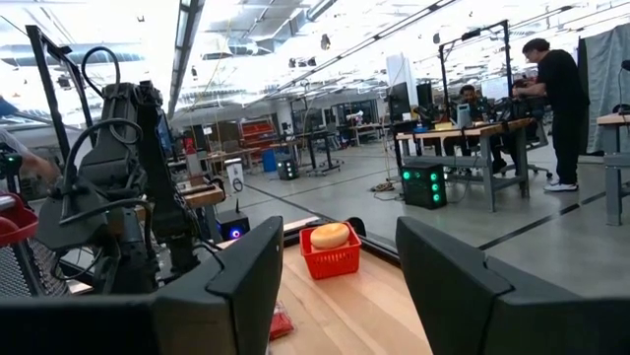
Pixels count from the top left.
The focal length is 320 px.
<question>what's the real distance pixel (583, 43) to pixel (614, 233)
Reply in plain English.</question>
<answer>The 3D distance between pixel (583, 43) and pixel (614, 233) comes to 2.61 metres.</answer>
<question>In the actual world, pixel (395, 93) is how far from pixel (374, 180)? Reply in plain English.</question>
<answer>The distance from pixel (395, 93) to pixel (374, 180) is 1.54 metres.</answer>
<question>Estimate how far pixel (209, 246) lies from pixel (384, 183) in the physical scene. Reply in plain English.</question>
<answer>Going straight from pixel (384, 183) to pixel (209, 246) covers 3.90 metres.</answer>
